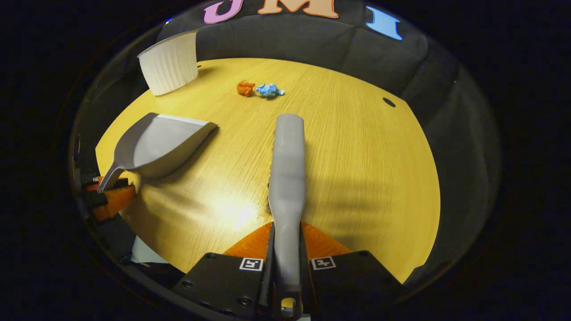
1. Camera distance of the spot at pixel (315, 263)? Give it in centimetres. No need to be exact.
~6 centimetres.
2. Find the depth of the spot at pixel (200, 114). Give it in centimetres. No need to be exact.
~23 centimetres.
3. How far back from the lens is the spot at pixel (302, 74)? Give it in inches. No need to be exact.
~14 inches.
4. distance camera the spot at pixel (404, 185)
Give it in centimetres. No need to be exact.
~19 centimetres.
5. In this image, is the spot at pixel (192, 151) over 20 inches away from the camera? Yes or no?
No.
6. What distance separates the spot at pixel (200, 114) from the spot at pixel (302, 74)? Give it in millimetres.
~325 millimetres.
